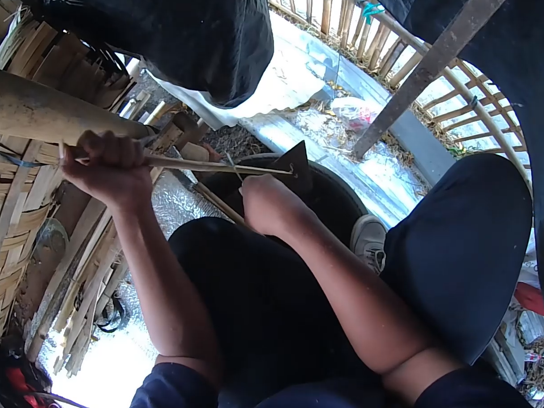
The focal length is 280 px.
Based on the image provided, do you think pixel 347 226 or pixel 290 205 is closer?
pixel 290 205

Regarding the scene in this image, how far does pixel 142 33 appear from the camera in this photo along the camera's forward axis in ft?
1.260

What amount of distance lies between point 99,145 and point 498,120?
306.8 cm

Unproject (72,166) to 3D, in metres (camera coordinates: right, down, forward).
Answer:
(-0.207, -0.038, 0.230)

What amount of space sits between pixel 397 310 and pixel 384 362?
0.067 meters

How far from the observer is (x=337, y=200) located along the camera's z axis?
0.700 meters

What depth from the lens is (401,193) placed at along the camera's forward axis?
3.425 feet

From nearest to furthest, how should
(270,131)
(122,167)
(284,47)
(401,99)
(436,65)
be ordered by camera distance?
(122,167)
(436,65)
(401,99)
(270,131)
(284,47)

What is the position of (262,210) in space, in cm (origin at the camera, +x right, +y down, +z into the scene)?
(-1.2, 0.8, 33.4)

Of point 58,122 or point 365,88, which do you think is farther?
point 365,88

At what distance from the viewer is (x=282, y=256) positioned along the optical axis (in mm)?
417

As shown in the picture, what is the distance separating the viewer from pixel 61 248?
58.4 cm

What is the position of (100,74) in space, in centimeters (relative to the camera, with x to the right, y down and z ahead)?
(-31.1, -23.7, 39.0)

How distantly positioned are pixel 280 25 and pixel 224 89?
0.661m

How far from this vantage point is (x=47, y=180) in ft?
1.408

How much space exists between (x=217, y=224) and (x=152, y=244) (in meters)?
0.127

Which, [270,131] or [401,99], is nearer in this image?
[401,99]

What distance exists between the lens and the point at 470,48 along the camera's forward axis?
18.65 inches

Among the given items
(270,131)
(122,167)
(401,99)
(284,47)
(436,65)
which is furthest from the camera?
(284,47)

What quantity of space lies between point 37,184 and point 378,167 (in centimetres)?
112.3

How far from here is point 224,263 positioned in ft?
1.316

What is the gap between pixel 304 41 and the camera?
1029mm

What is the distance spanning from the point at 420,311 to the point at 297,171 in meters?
0.455
